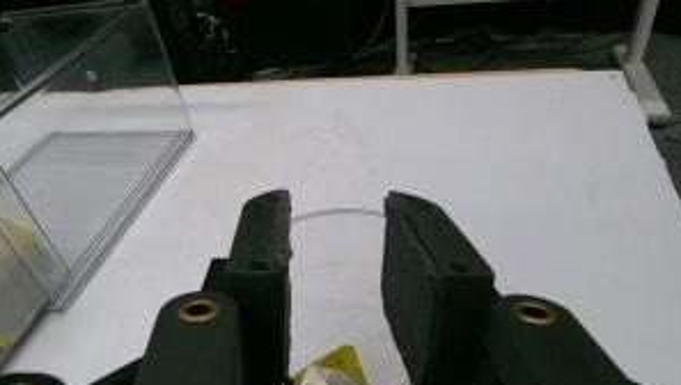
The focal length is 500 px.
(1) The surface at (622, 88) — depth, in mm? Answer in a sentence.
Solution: The surface at (622, 88) appears at a camera distance of 383 mm.
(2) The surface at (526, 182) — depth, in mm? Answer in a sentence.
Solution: The surface at (526, 182) appears at a camera distance of 313 mm.
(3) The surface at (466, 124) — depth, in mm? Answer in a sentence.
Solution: The surface at (466, 124) appears at a camera distance of 369 mm.
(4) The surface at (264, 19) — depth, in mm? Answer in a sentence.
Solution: The surface at (264, 19) appears at a camera distance of 1892 mm.
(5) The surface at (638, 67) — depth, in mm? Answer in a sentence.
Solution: The surface at (638, 67) appears at a camera distance of 1692 mm.
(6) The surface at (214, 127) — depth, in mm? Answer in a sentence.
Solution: The surface at (214, 127) appears at a camera distance of 411 mm.
